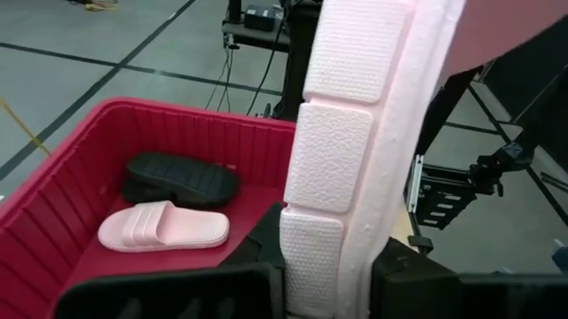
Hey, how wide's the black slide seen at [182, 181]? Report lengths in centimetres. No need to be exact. 11 centimetres
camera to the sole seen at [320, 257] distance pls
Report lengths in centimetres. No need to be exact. 7 centimetres
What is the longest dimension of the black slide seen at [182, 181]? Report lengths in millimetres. 240 millimetres
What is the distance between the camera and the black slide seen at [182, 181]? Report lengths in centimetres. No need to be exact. 61 centimetres
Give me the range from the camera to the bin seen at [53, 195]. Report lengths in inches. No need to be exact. 18 inches
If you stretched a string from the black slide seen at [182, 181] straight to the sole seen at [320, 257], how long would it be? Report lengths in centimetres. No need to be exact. 58 centimetres
